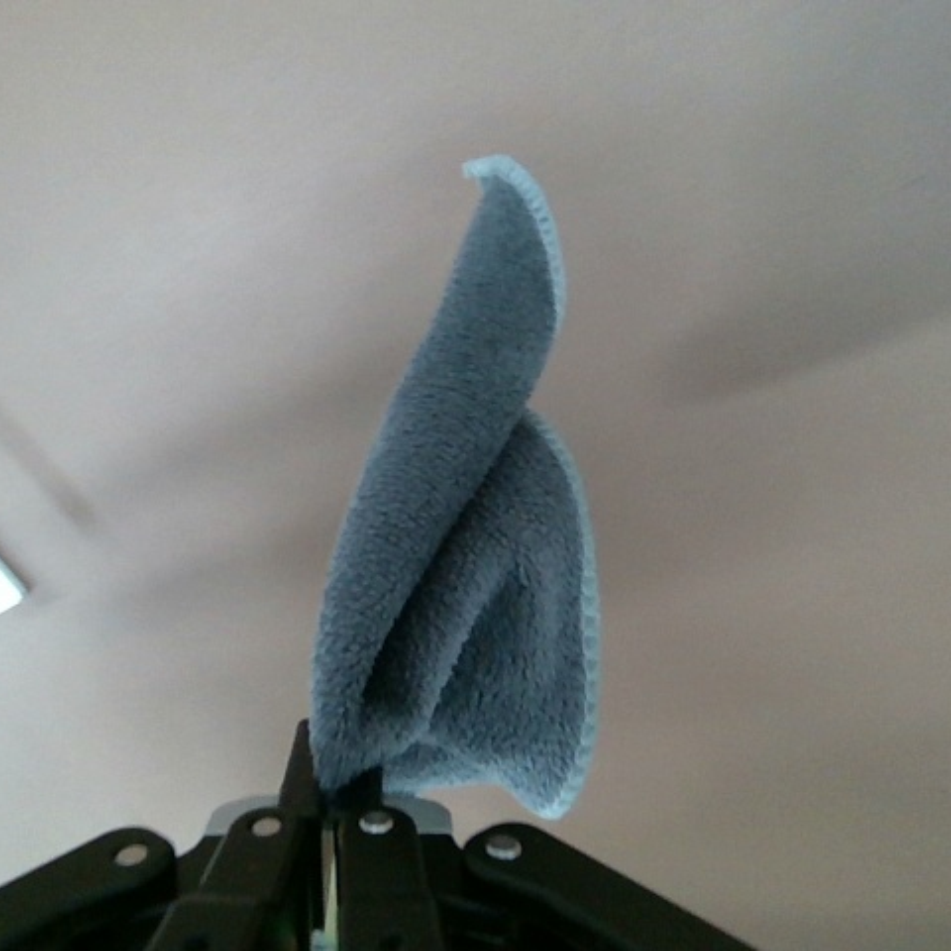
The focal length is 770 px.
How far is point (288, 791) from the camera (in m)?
0.130
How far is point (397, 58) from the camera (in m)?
0.387
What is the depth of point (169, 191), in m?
0.464
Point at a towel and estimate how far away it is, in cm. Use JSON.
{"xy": [456, 652], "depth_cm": 13.9}
